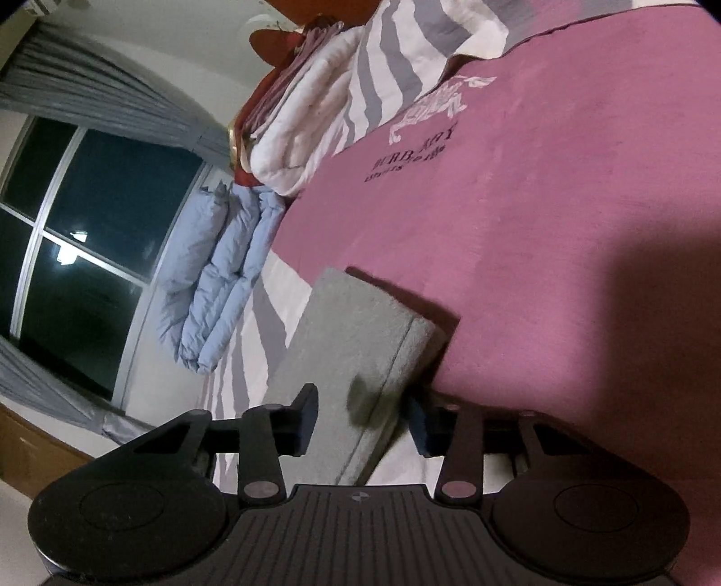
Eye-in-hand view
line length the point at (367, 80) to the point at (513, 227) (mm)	443
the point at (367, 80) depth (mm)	440
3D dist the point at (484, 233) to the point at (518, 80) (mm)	137
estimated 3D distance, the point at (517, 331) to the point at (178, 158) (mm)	1961
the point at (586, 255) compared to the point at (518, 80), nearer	point at (586, 255)
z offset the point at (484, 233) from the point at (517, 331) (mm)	40
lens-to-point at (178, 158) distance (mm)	1518
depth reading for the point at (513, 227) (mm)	147
